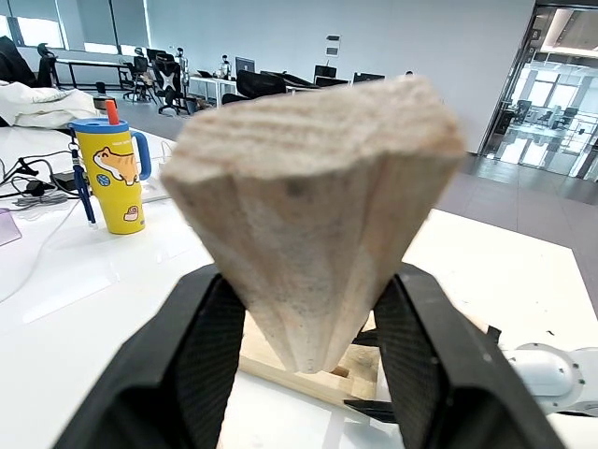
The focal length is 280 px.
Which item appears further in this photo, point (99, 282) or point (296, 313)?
point (99, 282)

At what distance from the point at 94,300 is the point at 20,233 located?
0.945 ft

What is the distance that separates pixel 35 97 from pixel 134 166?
1044 millimetres

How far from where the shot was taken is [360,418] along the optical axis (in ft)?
1.013

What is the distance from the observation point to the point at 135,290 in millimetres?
444

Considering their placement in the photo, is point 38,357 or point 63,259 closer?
point 38,357

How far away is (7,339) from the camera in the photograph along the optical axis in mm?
346

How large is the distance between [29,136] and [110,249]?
3.258ft

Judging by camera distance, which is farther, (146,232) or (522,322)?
(146,232)

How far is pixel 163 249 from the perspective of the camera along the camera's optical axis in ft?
1.787

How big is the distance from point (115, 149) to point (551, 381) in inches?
26.49

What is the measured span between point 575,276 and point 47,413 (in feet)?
2.959

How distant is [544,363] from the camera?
25.5cm

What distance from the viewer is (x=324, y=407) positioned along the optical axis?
1.032 ft

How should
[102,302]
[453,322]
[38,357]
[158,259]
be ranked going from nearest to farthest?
[453,322] → [38,357] → [102,302] → [158,259]

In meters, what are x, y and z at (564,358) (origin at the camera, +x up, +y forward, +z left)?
(-0.106, 0.260, -0.240)

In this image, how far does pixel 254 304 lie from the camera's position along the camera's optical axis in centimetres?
8.2

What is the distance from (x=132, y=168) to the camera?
1.776 ft

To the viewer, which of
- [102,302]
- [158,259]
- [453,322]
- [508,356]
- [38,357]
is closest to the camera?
[453,322]

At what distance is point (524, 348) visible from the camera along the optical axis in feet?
0.908

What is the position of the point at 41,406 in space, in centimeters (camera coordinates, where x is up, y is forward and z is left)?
(-16.6, 28.6, 27.0)

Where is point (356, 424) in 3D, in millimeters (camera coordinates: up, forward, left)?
(-192, 304, -55)

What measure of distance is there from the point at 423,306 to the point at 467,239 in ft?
2.434
